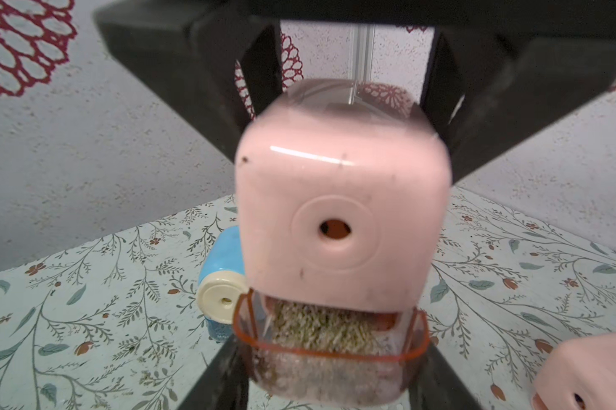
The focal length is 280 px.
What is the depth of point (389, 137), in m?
0.063
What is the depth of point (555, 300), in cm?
31.1
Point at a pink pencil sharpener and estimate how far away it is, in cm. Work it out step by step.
Location: (342, 163)
Opposite edges: (236, 179), (446, 207)
Size in the image = √((446 − 236)² + (207 − 179)²) = 212 px
Physical size ≈ 4.8 cm
Depth = focal length × physical size / size in the image = 280 × 4.8 / 212 = 6.3 cm
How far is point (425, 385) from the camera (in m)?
0.071
